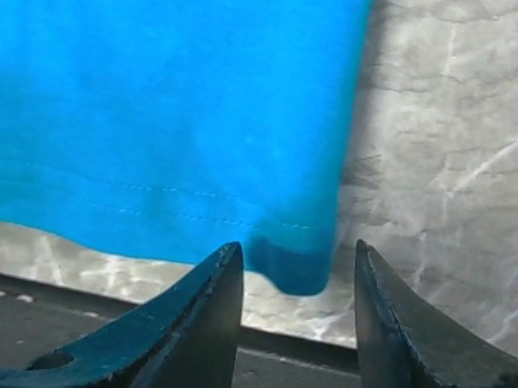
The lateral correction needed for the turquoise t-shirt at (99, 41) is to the left.
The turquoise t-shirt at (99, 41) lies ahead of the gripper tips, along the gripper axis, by 4.8cm.
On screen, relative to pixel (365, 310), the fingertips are higher.
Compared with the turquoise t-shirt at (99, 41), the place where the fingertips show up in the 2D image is lower.
